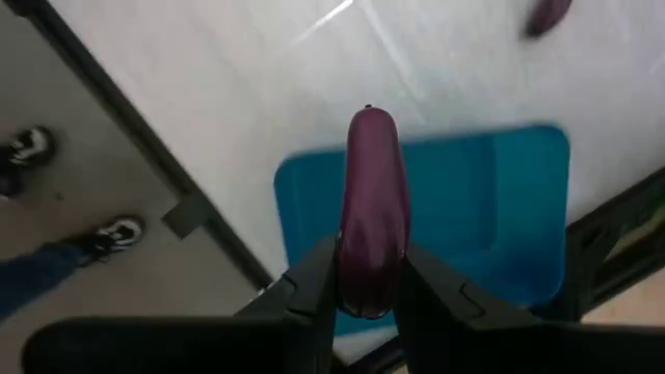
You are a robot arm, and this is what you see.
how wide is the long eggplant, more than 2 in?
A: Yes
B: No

B

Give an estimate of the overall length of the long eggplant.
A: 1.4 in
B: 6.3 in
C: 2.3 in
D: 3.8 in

C

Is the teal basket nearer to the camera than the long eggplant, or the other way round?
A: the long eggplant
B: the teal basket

A

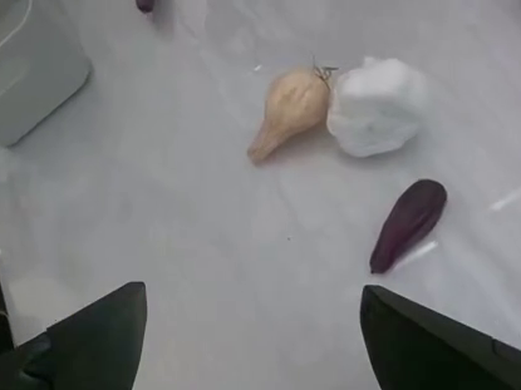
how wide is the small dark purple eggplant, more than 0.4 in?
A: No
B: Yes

B

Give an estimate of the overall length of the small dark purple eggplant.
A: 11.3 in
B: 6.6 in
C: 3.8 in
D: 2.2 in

D

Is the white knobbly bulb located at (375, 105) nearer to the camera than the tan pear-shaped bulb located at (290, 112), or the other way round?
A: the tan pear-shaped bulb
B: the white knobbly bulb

B

